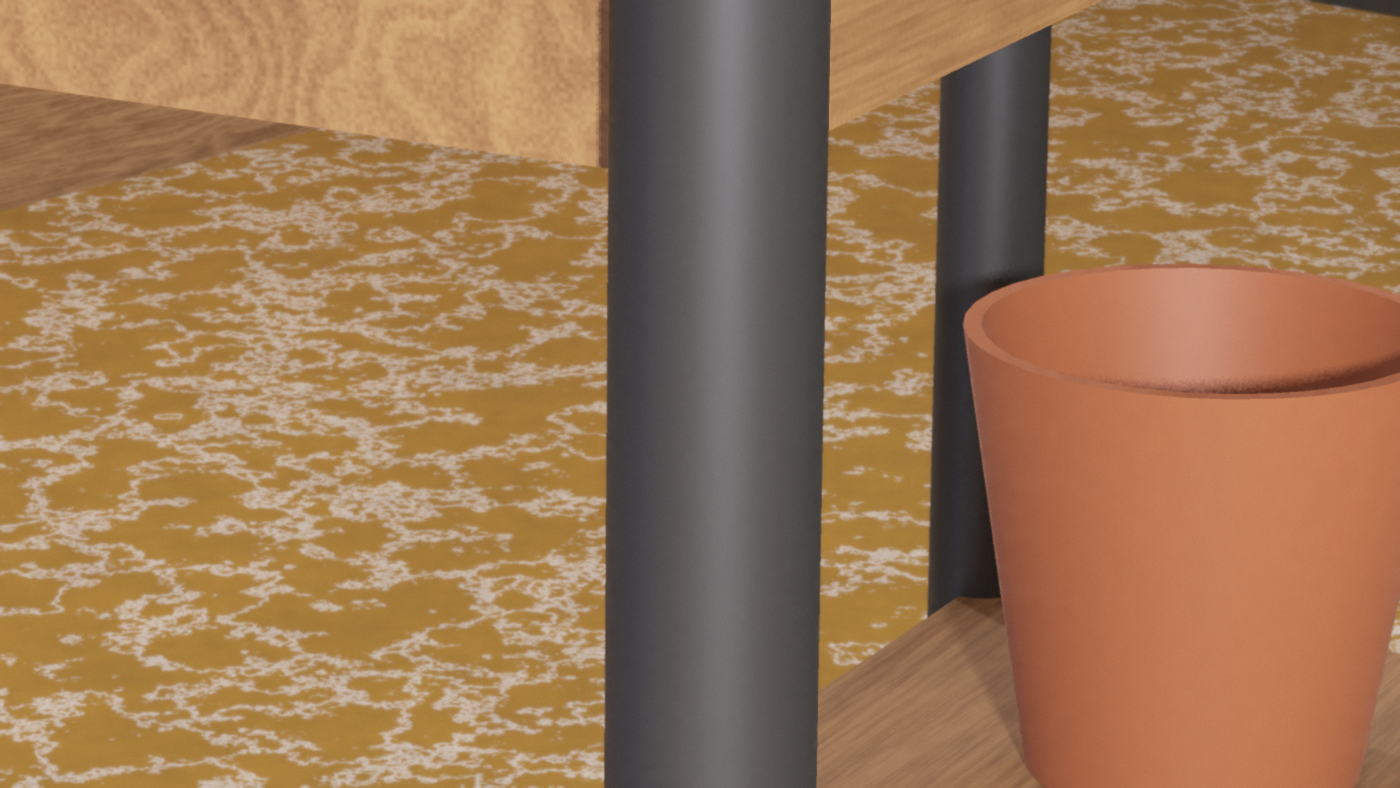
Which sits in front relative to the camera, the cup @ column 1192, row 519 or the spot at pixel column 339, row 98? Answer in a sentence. The closer one is the spot at pixel column 339, row 98.
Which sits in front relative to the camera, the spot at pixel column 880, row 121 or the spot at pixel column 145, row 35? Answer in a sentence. The closer one is the spot at pixel column 145, row 35.
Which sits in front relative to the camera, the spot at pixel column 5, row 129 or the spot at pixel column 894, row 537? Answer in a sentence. The closer one is the spot at pixel column 894, row 537.
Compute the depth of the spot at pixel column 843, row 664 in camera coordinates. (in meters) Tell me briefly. Around 3.63 meters.
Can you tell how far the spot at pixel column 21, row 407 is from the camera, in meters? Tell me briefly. 4.17 meters, roughly.
